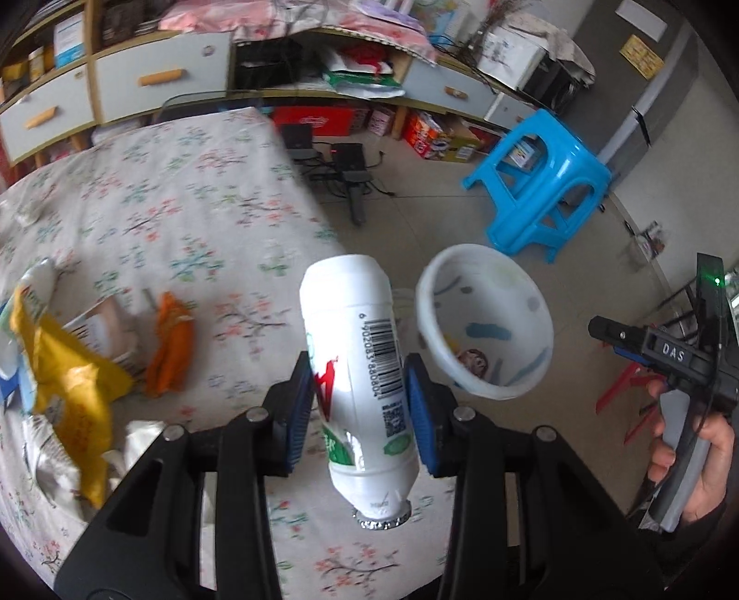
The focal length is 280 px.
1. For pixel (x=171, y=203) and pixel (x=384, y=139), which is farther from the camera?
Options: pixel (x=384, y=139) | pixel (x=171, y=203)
pixel (x=384, y=139)
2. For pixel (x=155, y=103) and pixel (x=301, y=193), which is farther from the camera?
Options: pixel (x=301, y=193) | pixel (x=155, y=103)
pixel (x=155, y=103)
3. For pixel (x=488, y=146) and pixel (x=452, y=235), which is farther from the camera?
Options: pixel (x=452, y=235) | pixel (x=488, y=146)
pixel (x=488, y=146)
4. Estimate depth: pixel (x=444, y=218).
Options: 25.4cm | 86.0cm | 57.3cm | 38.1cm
86.0cm
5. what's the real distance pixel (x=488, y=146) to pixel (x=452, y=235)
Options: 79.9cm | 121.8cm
79.9cm
